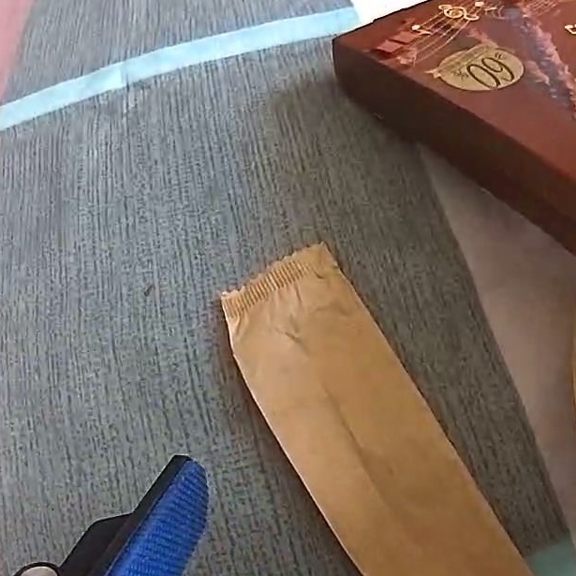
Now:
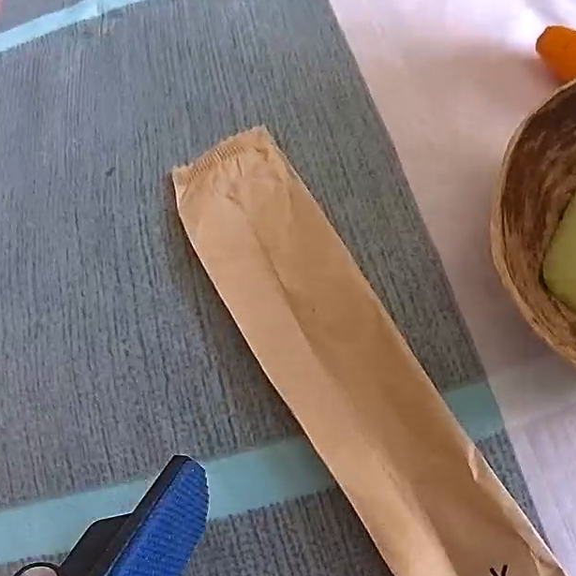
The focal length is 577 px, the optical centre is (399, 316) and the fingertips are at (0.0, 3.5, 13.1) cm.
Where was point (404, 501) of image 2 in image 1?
out of view
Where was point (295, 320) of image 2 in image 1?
[371, 483]
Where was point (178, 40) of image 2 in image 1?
[216, 124]
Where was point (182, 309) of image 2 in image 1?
[243, 466]
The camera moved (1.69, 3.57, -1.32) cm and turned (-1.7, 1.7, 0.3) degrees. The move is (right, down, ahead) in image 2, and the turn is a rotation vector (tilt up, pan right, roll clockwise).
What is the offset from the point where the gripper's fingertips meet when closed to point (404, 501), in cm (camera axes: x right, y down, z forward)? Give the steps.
Match in image 1: out of view, so can't triangulate
Estimated depth ≈ 13.5 cm
Right of the camera ≈ 0.1 cm
Down from the camera ≈ 4.5 cm
From the fingertips = (right, down, depth) − fingertips = (0.1, 4.5, 13.5) − (0.0, 3.5, 13.1) = (0.1, 1.0, 0.4) cm
Is that point where the fingertips would close? maybe
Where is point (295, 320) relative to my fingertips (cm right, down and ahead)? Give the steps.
Match in image 1: (371, 483)
Lens distortion: small
Without the rotation = (371, 483) rotated by (1.7, -1.7, -0.3) degrees = (355, 465)
Shift in y = 465 − 320 = 145 px
Pixels from centre = 465 − 316 = 149 px
Depth = (focal length × move down − pixels from centre × move ahead) / shift = (577 × 3.57 − 149 × (-1.32)) / 145 = (2059.89 − (-196.68)) / 145 = 2256.57 / 145 = 15.6 cm
Right of the camera = (x − centre x) × depth / focal length = (295 − 399) × 15.6 / 577 = -2.8 cm
Down from the camera = (y − centre y) × depth / focal length = (320 − 316) × 15.6 / 577 = 0.1 cm
From the fingertips = (right, down, depth) − fingertips = (-2.8, 0.1, 15.6) − (0.0, 3.5, 13.1) = (-2.8, -3.4, 2.5) cm
Is that point where the fingertips would close? no
